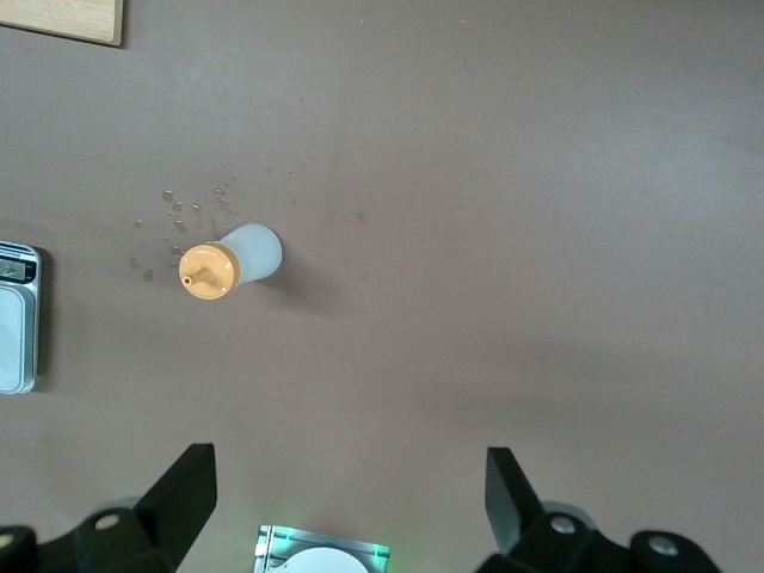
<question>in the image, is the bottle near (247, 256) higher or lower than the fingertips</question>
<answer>In the image, the bottle near (247, 256) appears higher than the fingertips.</answer>
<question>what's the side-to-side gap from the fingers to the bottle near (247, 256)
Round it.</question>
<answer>Something like 13 cm to the left.</answer>
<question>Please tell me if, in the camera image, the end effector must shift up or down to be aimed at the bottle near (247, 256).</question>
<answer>Up, toward the bottle near (247, 256).</answer>
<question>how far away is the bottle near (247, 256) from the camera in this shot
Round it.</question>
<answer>It's about 48 cm away.</answer>
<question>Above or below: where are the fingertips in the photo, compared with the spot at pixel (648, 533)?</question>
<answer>The fingertips appear above the spot at pixel (648, 533) in the photo.</answer>
